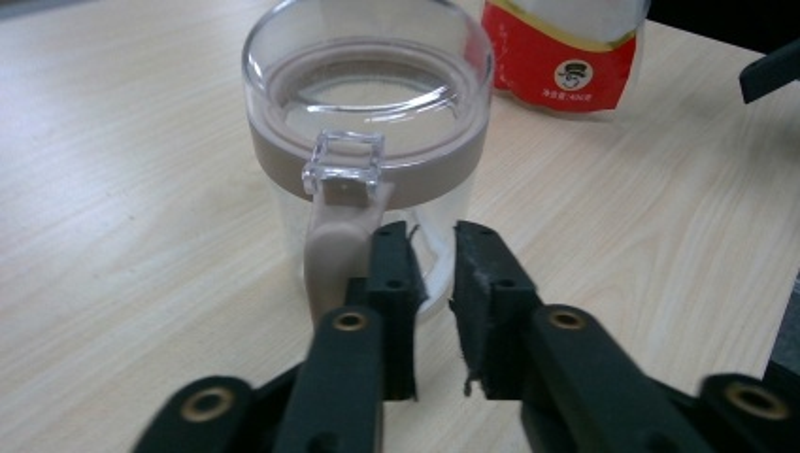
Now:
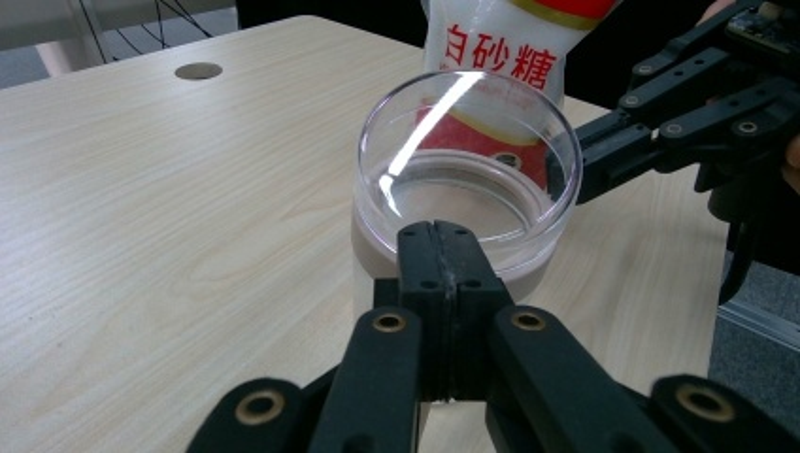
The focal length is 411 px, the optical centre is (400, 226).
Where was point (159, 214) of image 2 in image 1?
[223, 119]
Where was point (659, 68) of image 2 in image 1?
out of view
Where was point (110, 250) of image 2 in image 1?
[179, 147]
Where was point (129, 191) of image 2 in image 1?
[196, 99]
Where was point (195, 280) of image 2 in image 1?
[254, 176]
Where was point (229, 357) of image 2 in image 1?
[283, 243]
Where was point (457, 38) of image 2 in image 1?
out of view
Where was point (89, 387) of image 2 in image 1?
[161, 257]
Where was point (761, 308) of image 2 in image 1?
out of view
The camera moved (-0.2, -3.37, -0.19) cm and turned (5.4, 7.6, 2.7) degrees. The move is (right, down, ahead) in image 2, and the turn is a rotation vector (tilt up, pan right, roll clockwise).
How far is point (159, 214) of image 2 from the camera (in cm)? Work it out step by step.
In image 1: (223, 119)
Lens distortion: small
Corrected for the turn = (223, 119) rotated by (-5.4, -7.6, -2.7) degrees = (154, 164)
Parallax in y = 164 − 214 = -50 px
Pixels from centre = 164 − 226 = -62 px
Depth = (focal length × move down − pixels from centre × move ahead) / parallax = (411 × (-3.37) − (-62) × (-0.19)) / (-50) = (-1385.07 − 11.78) / (-50) = -1396.85 / (-50) = 27.9 cm
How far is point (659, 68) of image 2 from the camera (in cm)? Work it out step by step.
In image 1: out of view, so can't triangulate
Depth by eye ≈ 19.3 cm
